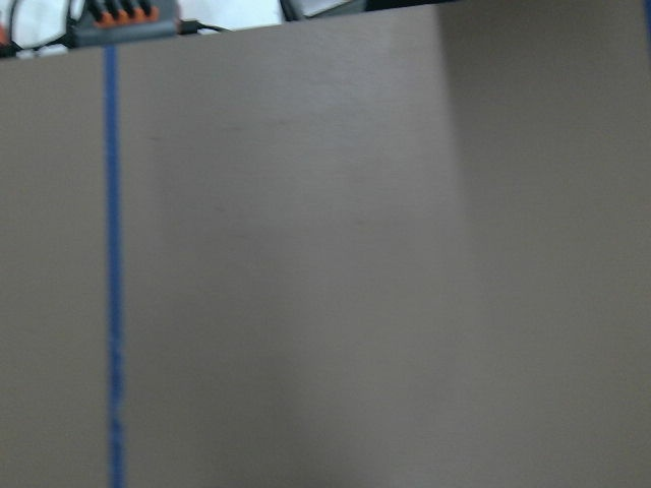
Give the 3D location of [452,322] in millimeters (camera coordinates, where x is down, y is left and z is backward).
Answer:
(55, -86, -324)

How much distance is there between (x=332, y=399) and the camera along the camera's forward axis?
0.32m

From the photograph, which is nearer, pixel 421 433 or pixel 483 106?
pixel 421 433

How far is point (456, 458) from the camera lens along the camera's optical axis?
314 millimetres

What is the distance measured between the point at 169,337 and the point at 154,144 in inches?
5.62

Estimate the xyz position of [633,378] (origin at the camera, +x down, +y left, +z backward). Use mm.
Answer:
(94, -211, -323)

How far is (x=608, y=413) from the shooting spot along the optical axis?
1.032ft

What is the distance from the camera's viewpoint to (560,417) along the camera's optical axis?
314 mm

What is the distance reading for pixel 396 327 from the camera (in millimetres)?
323

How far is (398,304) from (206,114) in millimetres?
200

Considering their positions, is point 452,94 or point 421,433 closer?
point 421,433

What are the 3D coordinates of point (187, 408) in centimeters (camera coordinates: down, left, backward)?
(11.3, 9.4, -31.9)

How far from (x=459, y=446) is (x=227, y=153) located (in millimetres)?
263

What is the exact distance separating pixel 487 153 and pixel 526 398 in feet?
0.57

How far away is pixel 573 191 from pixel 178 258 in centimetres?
28.7

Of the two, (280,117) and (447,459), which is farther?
(280,117)

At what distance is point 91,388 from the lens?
12.81 inches

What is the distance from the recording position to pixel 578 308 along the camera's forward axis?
32.3 cm

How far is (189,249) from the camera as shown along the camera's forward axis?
336mm

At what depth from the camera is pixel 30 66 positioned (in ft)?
1.22

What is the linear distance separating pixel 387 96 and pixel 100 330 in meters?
0.27
